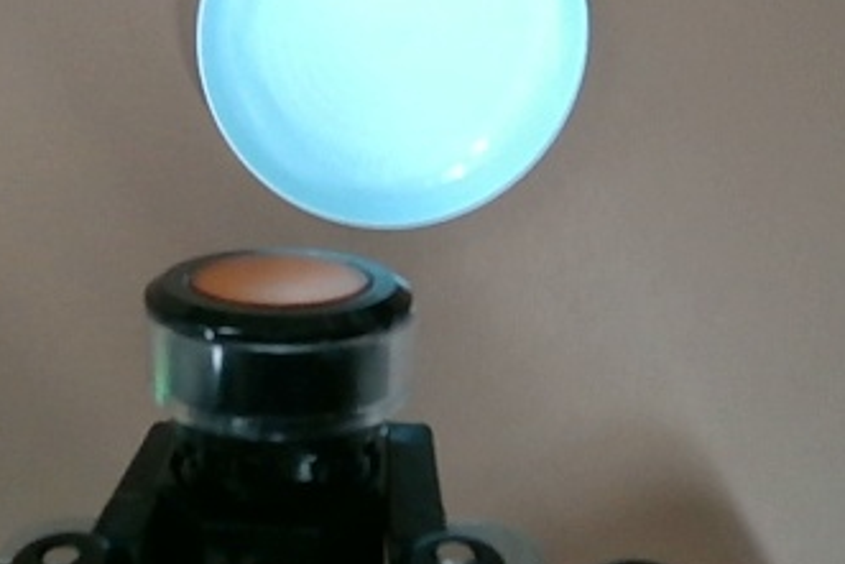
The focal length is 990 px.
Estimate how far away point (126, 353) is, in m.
0.52
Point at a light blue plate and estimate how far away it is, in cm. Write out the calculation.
Pixel: (394, 14)
Edges: (200, 31), (585, 31)
Span in the image = 585 - 200 = 385 px
Physical span ≈ 18.4 cm
Depth = focal length * physical span / span in the image = 990 * 18.4 / 385 = 47.3 cm
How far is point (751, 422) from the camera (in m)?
0.57
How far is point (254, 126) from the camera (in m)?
0.48
